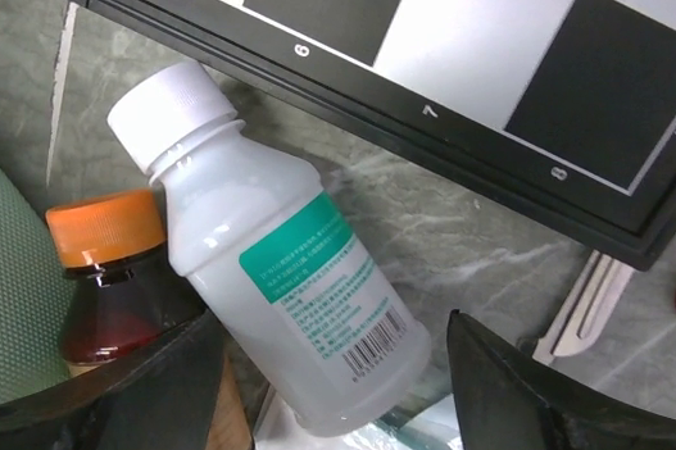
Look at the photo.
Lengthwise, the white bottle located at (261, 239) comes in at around 4.0 inches.
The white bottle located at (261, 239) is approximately 1.6 inches in width.
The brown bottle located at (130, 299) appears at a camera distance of 5.4 inches.
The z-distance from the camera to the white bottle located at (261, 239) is 4.7 inches.
